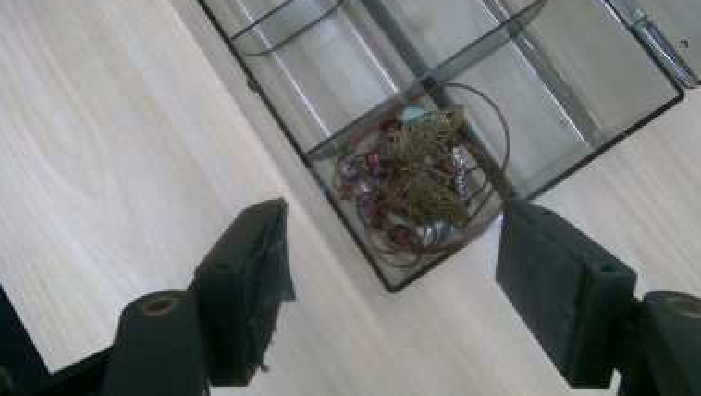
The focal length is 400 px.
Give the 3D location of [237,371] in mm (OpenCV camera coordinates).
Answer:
(-20, 31, 73)

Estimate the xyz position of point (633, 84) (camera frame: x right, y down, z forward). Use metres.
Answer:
(0.130, -0.052, 0.182)

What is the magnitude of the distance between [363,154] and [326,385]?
0.10 meters

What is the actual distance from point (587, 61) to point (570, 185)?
0.06 meters

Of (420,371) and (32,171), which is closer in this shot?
(420,371)

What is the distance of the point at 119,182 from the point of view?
7.64 inches

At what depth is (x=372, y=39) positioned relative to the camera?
0.19 meters

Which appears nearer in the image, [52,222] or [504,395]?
[504,395]

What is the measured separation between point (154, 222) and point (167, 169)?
26 millimetres

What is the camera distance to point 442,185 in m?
0.17

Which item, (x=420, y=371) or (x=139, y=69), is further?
(x=139, y=69)

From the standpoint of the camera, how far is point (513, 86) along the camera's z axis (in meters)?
0.19

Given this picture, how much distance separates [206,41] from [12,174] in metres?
0.12

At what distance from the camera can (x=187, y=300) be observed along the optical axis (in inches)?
2.71

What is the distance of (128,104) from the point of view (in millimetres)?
197

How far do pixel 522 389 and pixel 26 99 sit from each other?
0.27 m

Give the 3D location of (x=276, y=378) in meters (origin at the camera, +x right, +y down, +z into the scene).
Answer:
(-0.033, 0.081, 0.181)

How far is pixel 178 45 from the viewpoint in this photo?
19.8cm

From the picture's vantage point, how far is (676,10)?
18.5 cm

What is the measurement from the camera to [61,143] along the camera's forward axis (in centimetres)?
19.8

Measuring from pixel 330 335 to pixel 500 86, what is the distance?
139mm
